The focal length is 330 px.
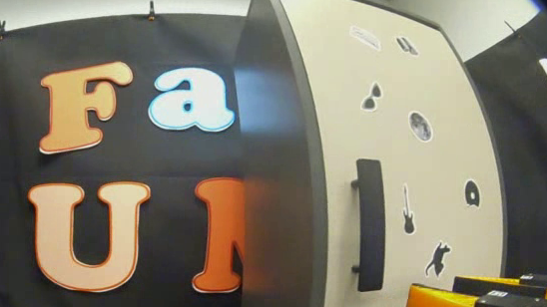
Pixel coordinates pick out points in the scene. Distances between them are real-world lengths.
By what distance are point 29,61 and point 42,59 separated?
4.4 cm

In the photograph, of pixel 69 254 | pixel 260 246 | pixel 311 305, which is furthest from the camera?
pixel 69 254

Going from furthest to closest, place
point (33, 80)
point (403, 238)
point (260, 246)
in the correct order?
1. point (33, 80)
2. point (260, 246)
3. point (403, 238)

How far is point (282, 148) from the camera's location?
431mm

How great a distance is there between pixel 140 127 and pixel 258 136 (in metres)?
0.368

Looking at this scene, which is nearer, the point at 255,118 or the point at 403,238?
the point at 403,238

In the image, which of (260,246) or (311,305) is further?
(260,246)

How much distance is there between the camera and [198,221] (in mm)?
704

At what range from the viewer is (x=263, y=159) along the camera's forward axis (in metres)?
0.523

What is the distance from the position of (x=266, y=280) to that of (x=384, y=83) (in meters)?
0.369

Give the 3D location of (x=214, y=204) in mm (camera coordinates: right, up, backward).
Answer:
(-136, -134, -719)

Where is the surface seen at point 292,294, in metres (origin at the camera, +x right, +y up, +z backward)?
(0.035, -0.184, -0.351)

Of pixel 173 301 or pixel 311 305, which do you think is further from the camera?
pixel 173 301

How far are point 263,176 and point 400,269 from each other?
10.83 inches

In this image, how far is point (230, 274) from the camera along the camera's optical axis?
678 millimetres

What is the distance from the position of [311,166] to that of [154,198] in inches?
18.93

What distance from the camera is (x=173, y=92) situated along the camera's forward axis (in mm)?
829

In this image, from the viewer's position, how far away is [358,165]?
35.7 centimetres

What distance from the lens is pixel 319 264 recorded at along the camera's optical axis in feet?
1.032

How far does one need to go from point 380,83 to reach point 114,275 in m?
0.684

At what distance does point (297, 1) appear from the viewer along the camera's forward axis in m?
0.448

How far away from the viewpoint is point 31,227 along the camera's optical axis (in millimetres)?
583

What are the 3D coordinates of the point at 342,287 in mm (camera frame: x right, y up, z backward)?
(85, -149, -310)
